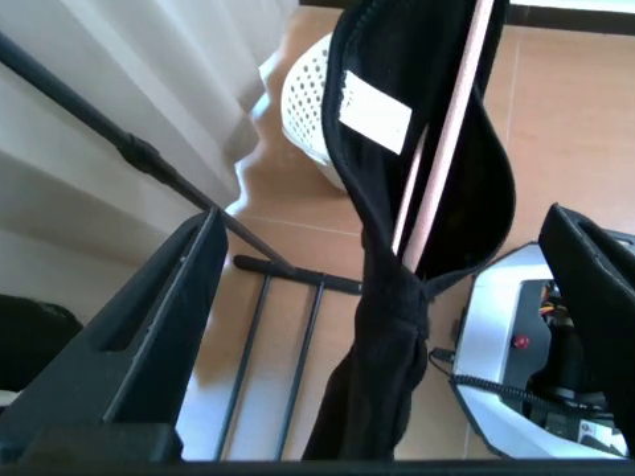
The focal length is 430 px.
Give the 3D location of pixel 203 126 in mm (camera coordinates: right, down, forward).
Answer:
(-281, -277, 1092)

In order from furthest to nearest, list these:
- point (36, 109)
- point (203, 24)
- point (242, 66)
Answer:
point (242, 66) > point (203, 24) > point (36, 109)

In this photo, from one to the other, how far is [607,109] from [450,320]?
2.662 ft

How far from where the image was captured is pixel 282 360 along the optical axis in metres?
1.247

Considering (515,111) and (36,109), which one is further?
(515,111)

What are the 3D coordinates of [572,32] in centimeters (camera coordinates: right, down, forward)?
(83.2, -67.5, 133.1)

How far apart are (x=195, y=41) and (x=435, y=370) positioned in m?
0.990

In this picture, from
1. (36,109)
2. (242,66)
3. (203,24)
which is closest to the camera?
(36,109)

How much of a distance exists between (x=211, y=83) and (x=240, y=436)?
0.944 metres

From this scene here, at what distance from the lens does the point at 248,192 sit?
143.7 centimetres

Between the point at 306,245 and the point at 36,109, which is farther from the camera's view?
the point at 306,245

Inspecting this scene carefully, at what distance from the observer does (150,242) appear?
40.37 inches

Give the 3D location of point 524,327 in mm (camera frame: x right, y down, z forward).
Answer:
(446, 193, 891)

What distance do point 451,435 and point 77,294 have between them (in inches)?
35.86

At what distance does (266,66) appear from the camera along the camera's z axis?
1506 millimetres

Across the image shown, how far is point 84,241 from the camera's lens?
0.872 meters

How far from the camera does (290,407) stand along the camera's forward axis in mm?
1186

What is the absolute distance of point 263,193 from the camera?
1422 mm

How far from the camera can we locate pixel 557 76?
129.8 cm

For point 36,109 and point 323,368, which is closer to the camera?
point 36,109

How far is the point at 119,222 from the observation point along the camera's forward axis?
0.895 m

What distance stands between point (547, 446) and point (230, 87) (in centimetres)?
116.8

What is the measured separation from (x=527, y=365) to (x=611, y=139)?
78.5 cm
